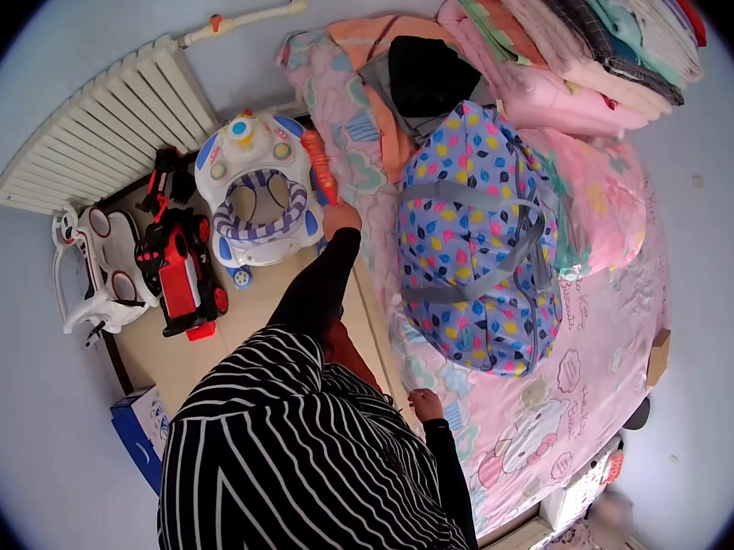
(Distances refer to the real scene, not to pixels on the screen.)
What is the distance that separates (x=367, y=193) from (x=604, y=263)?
2.354ft

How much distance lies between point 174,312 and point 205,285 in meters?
0.194

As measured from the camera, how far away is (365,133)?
0.732 metres

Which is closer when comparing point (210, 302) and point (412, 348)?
point (412, 348)

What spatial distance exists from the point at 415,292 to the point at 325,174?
13.97 inches

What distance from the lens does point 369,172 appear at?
72.6 centimetres

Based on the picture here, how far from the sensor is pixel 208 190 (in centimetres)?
88.5

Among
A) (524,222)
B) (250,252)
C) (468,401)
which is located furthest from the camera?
(250,252)

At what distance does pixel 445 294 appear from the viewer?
0.526m

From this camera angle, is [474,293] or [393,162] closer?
[474,293]

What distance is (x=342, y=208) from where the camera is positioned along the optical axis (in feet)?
2.026

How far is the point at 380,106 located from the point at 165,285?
3.692 feet

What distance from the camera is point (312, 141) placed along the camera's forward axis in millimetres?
679

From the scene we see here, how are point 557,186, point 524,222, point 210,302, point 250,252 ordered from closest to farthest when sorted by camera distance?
1. point 524,222
2. point 557,186
3. point 250,252
4. point 210,302

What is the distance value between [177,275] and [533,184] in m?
1.267

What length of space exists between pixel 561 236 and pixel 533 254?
0.270m

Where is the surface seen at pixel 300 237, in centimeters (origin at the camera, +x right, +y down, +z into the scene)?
(-23.3, -13.2, 96.6)

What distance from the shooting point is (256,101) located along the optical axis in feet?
3.135

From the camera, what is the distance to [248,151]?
873mm

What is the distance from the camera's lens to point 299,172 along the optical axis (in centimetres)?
93.3

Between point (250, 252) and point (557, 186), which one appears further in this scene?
point (250, 252)

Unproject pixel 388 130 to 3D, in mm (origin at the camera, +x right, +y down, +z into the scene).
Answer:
(59, -398, 704)

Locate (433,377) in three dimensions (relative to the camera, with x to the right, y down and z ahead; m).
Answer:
(0.196, 0.300, 0.773)
